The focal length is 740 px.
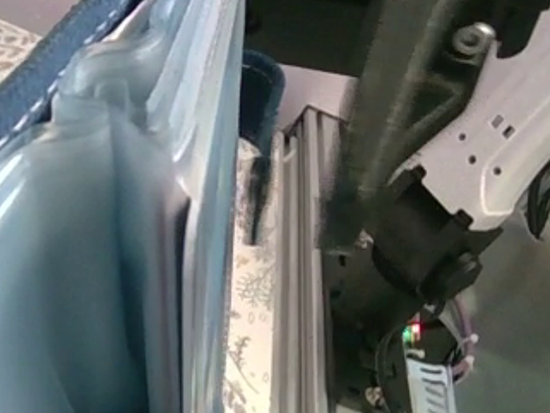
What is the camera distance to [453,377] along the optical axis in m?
0.650

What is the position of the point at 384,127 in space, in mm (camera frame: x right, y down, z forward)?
(15, -11, 112)

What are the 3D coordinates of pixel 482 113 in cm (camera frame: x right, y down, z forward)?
(13.7, -6.2, 52.9)

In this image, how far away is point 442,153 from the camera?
0.547 metres

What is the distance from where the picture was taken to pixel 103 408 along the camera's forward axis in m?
0.078

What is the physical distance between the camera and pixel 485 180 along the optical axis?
1.723 feet

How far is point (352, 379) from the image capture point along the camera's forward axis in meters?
0.587

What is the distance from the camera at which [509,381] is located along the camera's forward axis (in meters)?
0.687

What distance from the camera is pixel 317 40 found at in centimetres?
17.5

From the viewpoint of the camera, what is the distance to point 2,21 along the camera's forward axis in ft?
2.377

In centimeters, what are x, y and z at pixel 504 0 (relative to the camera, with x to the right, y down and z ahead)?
(4.7, -4.3, 16.5)

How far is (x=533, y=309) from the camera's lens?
79.4cm
